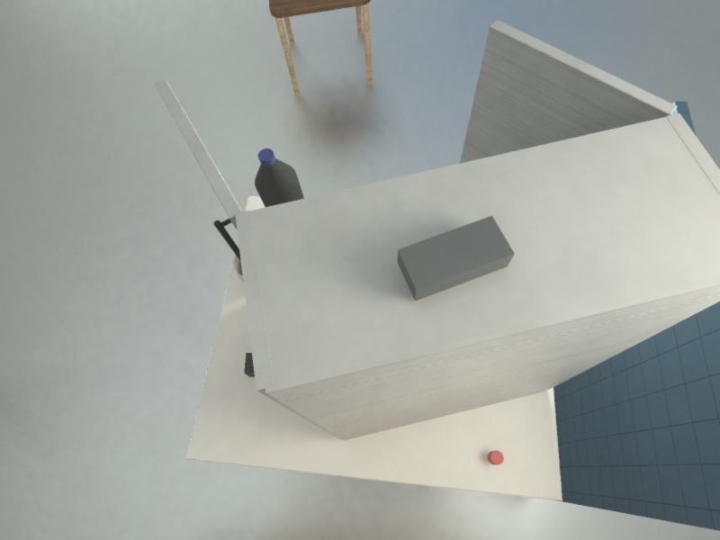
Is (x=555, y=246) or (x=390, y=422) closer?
(x=555, y=246)

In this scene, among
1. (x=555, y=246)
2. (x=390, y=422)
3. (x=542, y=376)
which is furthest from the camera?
(x=390, y=422)

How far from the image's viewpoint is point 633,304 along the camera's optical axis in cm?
35.6

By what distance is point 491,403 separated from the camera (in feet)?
2.935

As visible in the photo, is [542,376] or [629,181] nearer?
[629,181]

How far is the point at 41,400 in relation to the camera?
1.706m

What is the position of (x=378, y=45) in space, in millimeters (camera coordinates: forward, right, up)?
(2393, 100, 1221)

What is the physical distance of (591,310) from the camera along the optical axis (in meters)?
0.356

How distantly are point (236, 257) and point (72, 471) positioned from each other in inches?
47.71

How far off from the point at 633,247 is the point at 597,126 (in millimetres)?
192

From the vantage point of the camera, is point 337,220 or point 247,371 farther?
point 247,371

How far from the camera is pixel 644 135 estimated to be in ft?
1.392

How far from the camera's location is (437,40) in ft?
7.798

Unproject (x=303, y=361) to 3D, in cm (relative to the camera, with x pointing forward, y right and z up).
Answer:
(35.5, -4.5, -7.4)

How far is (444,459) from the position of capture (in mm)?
877

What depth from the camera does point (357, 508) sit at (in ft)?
4.853

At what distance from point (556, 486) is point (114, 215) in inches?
80.54

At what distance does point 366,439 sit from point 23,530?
4.719 ft

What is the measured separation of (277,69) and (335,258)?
7.498ft

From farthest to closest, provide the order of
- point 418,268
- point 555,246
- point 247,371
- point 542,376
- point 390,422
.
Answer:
point 247,371 > point 390,422 > point 542,376 > point 555,246 > point 418,268

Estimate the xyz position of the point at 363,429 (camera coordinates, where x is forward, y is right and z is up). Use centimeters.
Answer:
(78.8, 0.6, -28.6)

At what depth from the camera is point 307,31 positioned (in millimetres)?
2476

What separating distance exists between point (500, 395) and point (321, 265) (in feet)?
1.766
